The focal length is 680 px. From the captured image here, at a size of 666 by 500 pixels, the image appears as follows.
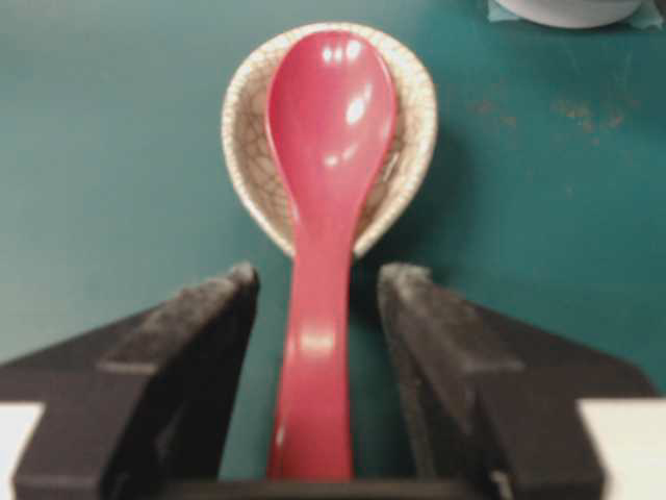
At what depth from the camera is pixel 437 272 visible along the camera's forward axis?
20.1 centimetres

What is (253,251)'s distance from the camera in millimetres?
209

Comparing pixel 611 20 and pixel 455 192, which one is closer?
pixel 455 192

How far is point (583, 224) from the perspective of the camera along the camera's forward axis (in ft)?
0.69

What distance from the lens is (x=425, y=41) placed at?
0.26 meters

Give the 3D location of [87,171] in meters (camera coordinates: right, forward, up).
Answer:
(-0.081, 0.229, 0.030)

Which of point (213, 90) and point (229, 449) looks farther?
point (213, 90)

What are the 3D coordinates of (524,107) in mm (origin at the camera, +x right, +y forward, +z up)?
(70, 240, 54)

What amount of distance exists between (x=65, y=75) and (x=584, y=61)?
19.5 centimetres

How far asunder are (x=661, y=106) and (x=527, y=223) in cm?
7.5

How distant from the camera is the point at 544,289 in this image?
19.8cm

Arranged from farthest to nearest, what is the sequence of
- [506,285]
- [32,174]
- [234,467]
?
[32,174] > [506,285] > [234,467]

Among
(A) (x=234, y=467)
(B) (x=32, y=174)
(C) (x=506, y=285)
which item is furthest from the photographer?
(B) (x=32, y=174)

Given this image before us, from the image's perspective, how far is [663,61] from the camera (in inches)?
9.87

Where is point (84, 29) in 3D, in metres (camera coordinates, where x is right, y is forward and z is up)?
(-0.098, 0.271, 0.092)

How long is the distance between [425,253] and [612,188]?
0.07 m

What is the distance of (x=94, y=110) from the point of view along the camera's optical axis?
0.24 meters

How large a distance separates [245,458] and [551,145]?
0.14 m

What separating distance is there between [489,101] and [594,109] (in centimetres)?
3.7

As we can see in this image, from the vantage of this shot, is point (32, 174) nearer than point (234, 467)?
No

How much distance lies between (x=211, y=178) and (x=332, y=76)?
0.05 metres

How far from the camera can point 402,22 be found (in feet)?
0.88

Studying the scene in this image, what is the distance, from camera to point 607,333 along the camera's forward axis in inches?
7.43
